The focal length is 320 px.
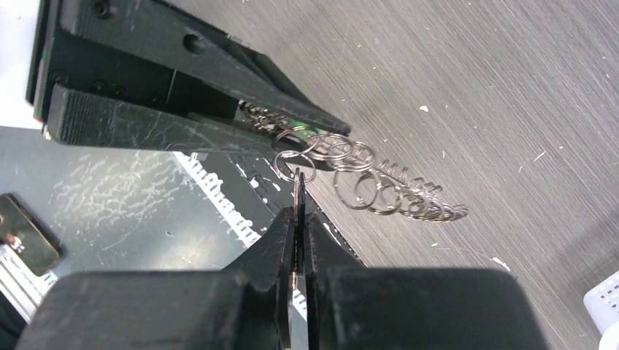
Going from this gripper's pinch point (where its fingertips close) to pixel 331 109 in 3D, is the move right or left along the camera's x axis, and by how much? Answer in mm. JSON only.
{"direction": "right", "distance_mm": 38}

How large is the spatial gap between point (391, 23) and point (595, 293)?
0.43m

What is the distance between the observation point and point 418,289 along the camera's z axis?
0.109 ft

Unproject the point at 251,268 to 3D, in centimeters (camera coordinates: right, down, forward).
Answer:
(-1.4, 2.2, 7.9)

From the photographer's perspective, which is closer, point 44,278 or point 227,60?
point 227,60

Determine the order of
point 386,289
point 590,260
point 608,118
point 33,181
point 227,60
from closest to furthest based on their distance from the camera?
point 386,289 → point 227,60 → point 608,118 → point 590,260 → point 33,181

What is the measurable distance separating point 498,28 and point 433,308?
451 mm

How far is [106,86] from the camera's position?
5.34 inches

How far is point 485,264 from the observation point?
42.6 cm

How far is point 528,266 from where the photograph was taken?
41.6 centimetres

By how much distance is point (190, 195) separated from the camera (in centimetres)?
48.3

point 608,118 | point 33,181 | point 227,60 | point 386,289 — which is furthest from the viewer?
point 33,181

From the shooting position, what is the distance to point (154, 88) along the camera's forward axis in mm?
149

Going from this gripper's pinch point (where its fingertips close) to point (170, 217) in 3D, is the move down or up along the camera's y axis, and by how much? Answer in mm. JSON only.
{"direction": "down", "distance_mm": 43}

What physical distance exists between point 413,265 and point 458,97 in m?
0.23

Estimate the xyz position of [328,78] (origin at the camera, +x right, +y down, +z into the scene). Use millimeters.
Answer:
(31, -134, 421)

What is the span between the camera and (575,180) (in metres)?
0.39

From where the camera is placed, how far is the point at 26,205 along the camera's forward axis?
542 mm

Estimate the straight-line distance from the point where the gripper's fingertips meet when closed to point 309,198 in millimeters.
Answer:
304

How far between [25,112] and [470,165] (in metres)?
0.43

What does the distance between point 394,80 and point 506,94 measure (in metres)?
0.14

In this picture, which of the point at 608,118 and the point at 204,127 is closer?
the point at 204,127

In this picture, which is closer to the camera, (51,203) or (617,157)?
(617,157)

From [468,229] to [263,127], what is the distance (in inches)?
14.39

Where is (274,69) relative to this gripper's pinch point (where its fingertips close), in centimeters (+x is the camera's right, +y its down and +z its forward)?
(-1.5, -8.2, 3.4)

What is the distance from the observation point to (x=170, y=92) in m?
0.15

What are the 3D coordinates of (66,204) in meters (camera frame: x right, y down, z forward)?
(-0.404, 0.043, 0.527)
